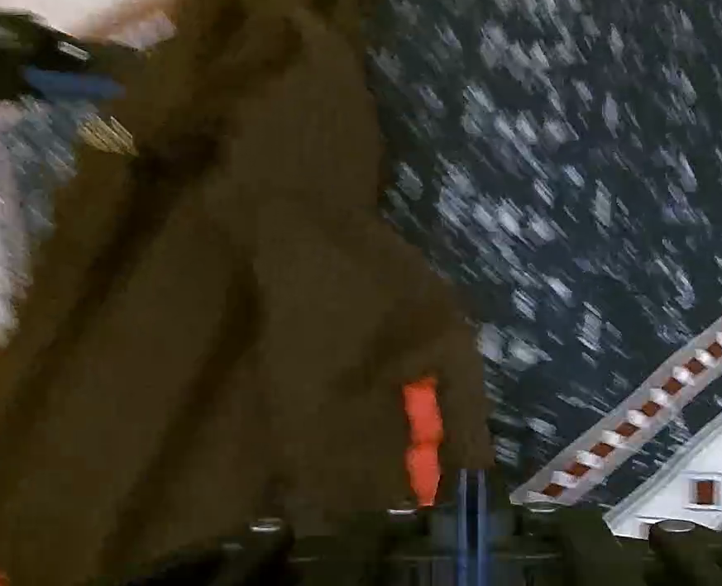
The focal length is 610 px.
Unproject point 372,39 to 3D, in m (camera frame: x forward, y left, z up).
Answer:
(0.349, -0.003, 0.154)

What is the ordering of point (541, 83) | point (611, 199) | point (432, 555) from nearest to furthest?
1. point (432, 555)
2. point (611, 199)
3. point (541, 83)

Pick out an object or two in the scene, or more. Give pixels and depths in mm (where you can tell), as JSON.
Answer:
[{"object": "garment", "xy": [259, 257]}, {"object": "patterned cloth", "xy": [622, 125], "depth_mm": 233}]

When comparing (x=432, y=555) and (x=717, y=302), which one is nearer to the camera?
(x=432, y=555)

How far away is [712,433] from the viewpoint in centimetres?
16.1

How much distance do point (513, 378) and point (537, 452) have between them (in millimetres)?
29

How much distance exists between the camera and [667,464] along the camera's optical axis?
0.163 meters

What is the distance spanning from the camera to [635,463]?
0.554 feet

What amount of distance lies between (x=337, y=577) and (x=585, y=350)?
0.147 m

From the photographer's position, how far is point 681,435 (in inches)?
6.51

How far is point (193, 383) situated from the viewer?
0.267 meters

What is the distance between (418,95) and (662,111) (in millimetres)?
125

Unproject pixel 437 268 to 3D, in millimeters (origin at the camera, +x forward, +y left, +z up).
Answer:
(240, -30, 10)

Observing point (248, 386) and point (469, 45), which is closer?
point (248, 386)

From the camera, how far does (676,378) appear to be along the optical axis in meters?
0.175

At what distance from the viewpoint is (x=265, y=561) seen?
0.077 meters

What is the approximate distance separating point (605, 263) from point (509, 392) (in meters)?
0.059

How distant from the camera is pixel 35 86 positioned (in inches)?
10.91
